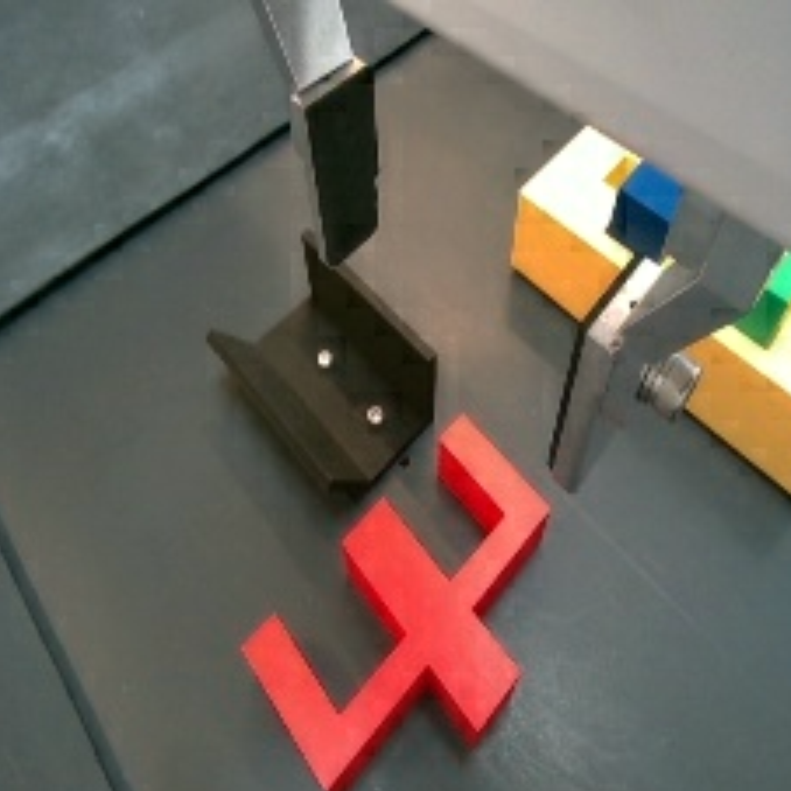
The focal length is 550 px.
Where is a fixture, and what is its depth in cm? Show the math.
Position in the image: (334, 379)
Endpoints: (280, 322), (404, 451)
Apparent size = √((404 - 280)² + (451 - 322)²) = 179 px
Physical size ≈ 11.9 cm
Depth = focal length · physical size / apparent size = 550 · 11.9 / 179 = 36.6 cm
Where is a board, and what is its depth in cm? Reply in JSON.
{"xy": [579, 229], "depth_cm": 35.7}
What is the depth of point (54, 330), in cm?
39.3
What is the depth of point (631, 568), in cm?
31.5
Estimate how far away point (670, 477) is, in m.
0.340
